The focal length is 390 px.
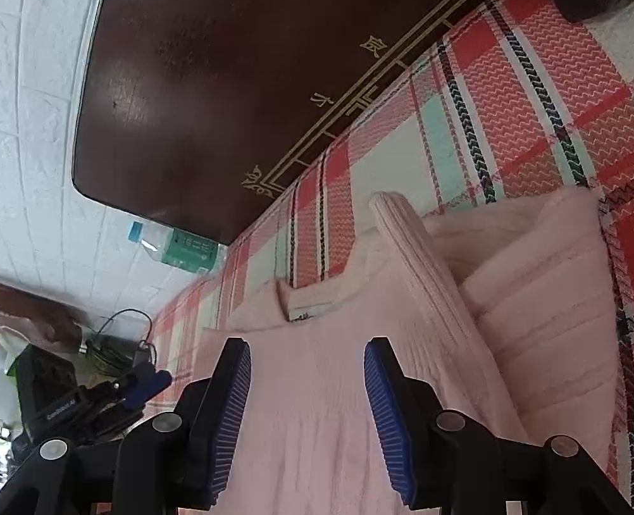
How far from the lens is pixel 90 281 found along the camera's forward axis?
82.6 centimetres

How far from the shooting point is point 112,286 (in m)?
0.837

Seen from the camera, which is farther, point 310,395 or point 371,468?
point 310,395

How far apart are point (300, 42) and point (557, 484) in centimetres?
31.0

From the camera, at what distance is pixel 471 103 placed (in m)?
0.208

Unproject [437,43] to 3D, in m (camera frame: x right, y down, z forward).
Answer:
(0.091, -0.159, 0.251)

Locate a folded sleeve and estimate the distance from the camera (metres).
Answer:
(546, 304), 0.114 metres

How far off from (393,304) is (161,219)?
431 mm

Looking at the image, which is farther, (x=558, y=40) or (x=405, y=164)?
(x=405, y=164)

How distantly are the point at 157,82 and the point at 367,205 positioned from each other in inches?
8.62

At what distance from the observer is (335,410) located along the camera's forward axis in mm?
227

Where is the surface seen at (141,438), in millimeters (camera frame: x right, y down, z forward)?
(-37, 39, 71)

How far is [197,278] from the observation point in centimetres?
71.0

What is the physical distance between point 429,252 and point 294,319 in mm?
182

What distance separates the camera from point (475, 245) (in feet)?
0.586

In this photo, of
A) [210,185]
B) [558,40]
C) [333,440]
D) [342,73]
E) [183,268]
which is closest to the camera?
[558,40]

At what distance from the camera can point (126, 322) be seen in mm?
1091

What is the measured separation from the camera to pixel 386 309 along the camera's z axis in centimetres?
21.1
